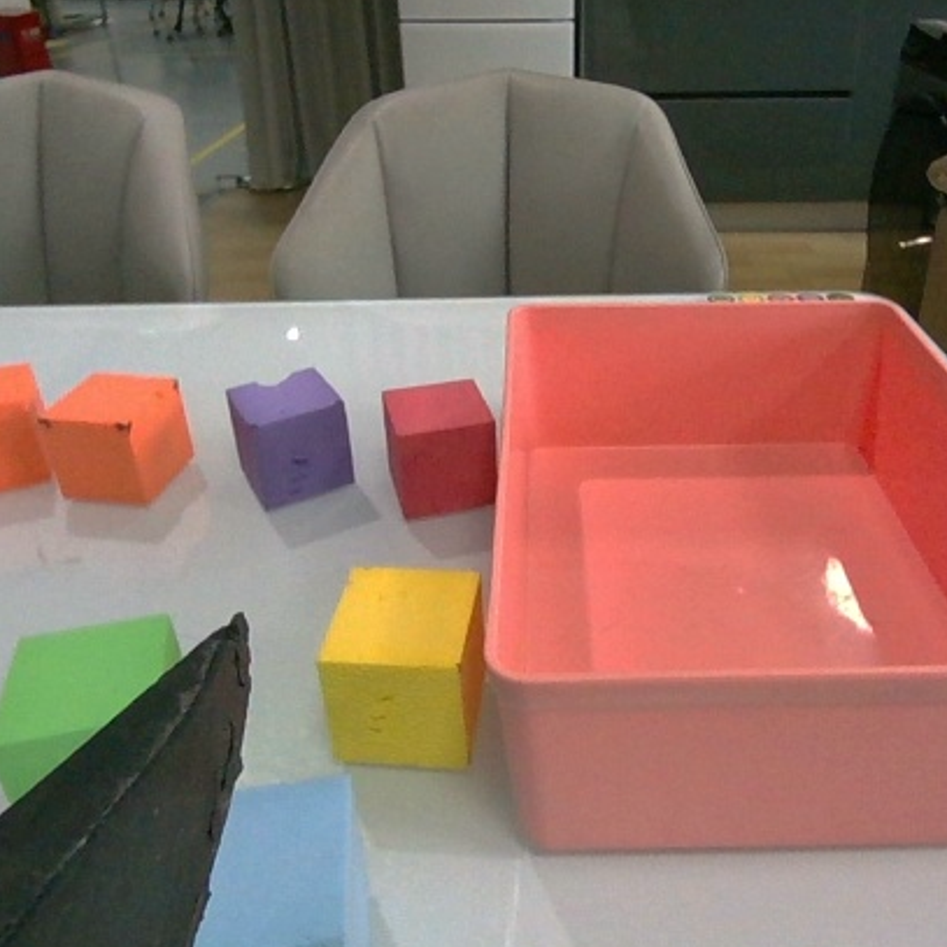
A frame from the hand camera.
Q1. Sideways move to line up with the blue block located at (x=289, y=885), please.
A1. 8.0 cm to the left

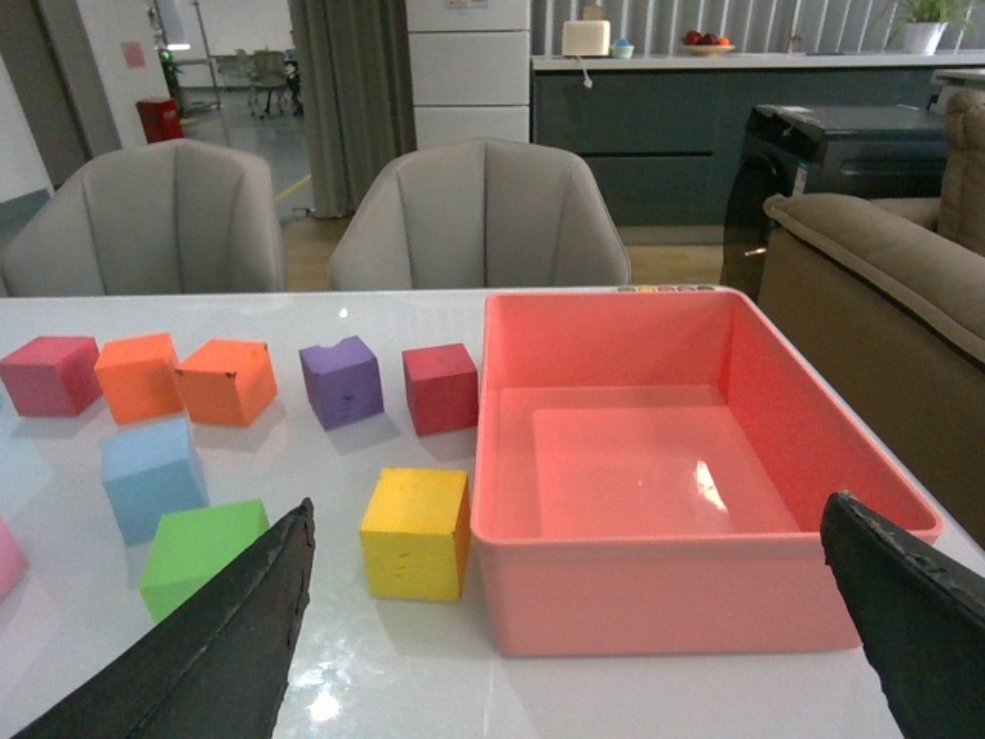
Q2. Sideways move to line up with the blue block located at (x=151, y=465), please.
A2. 25.1 cm to the left

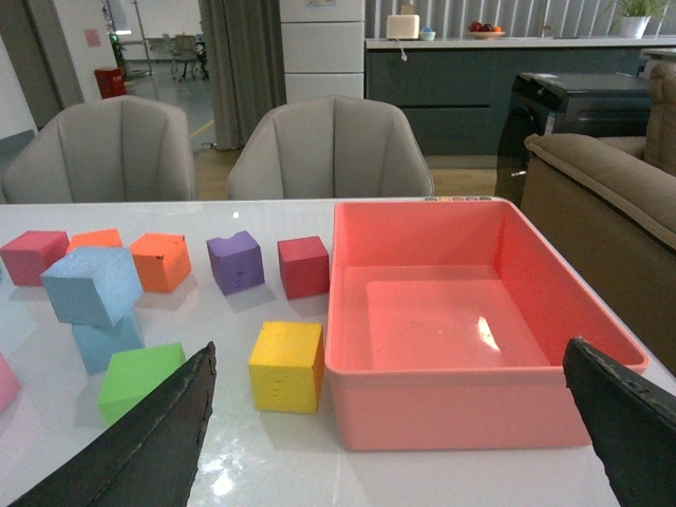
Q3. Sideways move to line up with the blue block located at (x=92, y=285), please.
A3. 23.8 cm to the left

